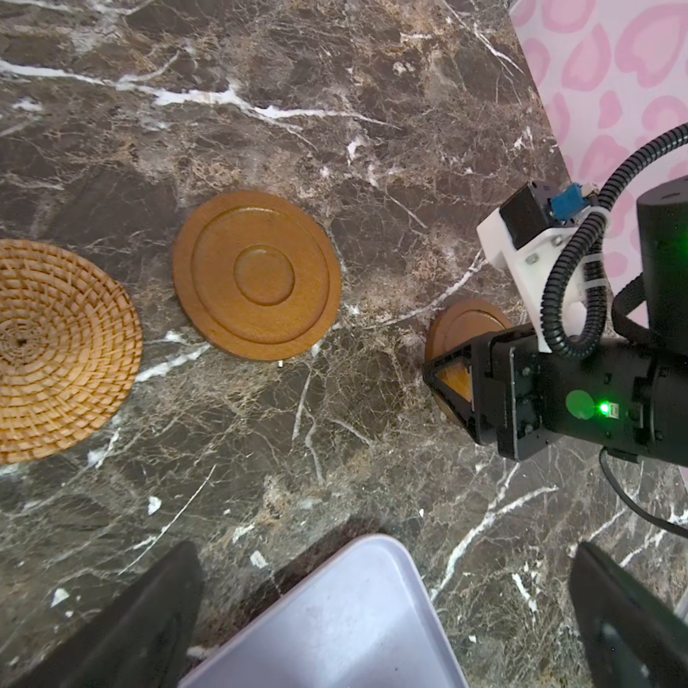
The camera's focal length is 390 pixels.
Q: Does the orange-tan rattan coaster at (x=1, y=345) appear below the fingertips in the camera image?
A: No.
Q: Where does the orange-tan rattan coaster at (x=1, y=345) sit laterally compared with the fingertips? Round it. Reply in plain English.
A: 19 cm to the left, roughly.
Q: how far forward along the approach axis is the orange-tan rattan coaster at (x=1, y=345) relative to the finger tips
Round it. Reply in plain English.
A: 11 cm along the approach axis.
